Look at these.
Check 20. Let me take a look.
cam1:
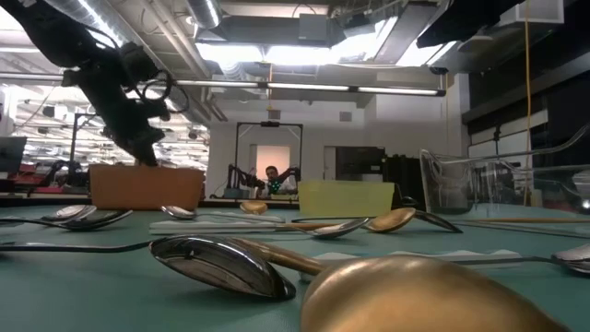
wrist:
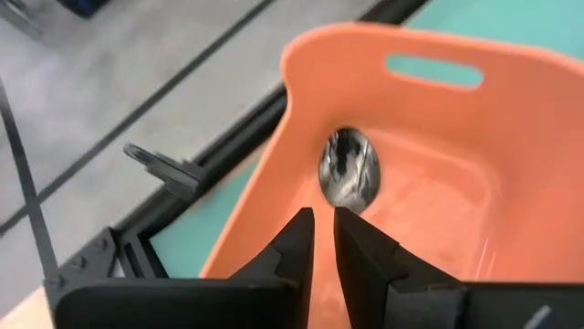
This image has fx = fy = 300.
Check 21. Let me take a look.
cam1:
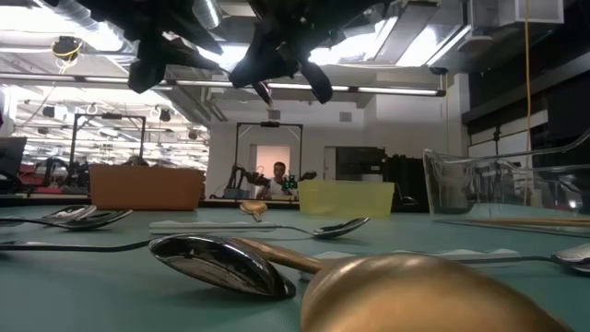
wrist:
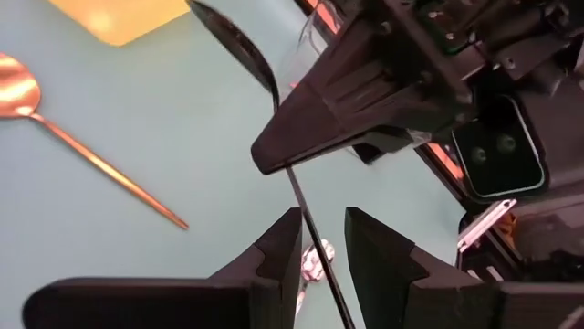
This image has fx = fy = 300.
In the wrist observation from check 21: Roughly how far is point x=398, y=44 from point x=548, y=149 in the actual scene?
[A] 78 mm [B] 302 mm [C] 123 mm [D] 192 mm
A
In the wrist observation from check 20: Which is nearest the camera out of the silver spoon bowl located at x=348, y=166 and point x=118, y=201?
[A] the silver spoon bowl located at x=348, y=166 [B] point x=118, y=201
A
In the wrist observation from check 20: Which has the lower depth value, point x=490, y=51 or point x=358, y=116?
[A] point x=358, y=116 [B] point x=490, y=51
B
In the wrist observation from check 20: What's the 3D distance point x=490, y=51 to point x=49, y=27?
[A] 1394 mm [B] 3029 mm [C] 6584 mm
B
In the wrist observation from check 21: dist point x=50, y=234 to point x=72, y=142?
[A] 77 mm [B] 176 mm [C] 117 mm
A
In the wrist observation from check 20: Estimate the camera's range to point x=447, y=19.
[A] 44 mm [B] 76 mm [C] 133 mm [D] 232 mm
D
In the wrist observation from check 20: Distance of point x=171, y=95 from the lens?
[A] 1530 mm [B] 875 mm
A
